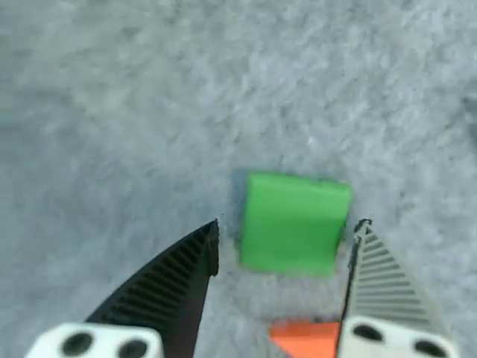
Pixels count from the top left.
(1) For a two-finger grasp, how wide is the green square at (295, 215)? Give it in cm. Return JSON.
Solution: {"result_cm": 3.4}
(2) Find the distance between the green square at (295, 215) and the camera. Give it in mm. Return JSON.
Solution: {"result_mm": 115}
